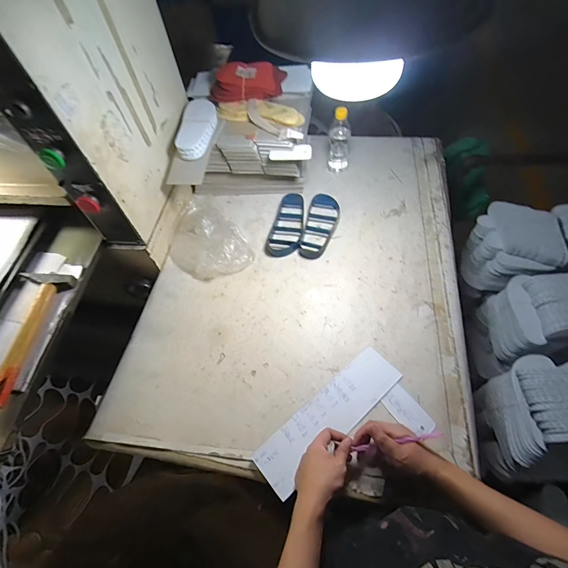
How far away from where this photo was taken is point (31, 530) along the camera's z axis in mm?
1139

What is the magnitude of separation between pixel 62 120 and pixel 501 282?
1216mm

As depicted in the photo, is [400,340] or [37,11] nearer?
[37,11]

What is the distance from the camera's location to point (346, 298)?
0.754 m

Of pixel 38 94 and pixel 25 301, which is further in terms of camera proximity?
pixel 25 301

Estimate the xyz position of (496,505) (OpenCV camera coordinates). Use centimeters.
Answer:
(29.2, 30.4, 44.0)

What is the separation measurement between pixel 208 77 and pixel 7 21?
59.7 cm

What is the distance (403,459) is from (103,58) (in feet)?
2.845

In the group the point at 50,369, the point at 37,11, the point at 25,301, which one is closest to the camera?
the point at 37,11

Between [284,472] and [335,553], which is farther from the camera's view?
[284,472]

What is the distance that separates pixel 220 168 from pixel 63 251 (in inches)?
17.39

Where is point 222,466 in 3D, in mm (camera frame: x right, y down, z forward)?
(-111, 332, 584)

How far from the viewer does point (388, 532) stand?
0.392 meters

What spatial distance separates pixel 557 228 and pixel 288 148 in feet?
2.880

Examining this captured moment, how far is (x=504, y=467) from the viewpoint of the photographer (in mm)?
869

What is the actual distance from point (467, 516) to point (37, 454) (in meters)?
1.539

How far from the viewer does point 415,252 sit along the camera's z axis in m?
0.809

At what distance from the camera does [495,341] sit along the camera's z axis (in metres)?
0.964

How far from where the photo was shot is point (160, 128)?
0.790 meters

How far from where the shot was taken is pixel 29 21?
44.0cm

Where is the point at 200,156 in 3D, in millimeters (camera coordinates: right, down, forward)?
(-209, -319, 802)

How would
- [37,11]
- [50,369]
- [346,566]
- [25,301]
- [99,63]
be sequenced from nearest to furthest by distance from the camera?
1. [346,566]
2. [37,11]
3. [99,63]
4. [25,301]
5. [50,369]

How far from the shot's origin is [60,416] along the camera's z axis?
1.381m
